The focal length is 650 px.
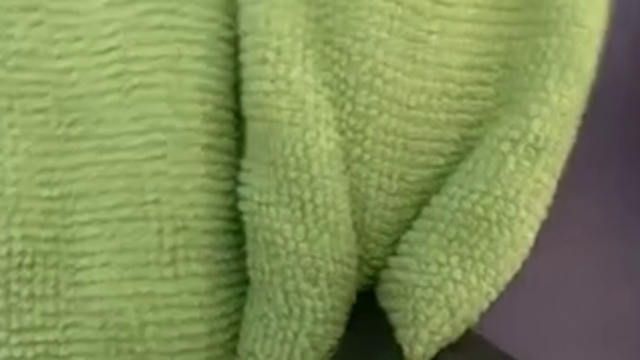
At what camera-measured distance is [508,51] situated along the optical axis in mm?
106

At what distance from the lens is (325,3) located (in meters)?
0.104

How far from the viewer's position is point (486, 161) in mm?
99

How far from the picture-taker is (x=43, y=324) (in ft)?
0.305

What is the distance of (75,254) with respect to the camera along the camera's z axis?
0.315 ft

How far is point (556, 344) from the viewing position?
0.436 feet

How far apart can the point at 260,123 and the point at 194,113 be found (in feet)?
0.036

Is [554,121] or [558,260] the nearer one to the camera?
[554,121]

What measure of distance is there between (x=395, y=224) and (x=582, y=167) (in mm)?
62

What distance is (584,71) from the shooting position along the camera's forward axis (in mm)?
104

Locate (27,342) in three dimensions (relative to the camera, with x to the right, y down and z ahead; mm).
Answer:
(-41, 23, 92)

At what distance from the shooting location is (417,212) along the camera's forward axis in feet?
0.337

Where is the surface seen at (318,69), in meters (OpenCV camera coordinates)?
(0.000, -0.017, 0.103)

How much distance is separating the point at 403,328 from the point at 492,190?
0.97 inches

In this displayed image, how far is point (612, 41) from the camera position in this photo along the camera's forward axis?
0.151m

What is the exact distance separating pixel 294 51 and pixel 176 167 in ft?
0.084

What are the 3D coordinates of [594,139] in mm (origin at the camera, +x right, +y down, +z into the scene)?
(62, -9, 145)

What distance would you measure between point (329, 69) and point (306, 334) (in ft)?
0.134

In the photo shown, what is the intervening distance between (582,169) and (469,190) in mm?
57

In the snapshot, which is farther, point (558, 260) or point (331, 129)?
point (558, 260)
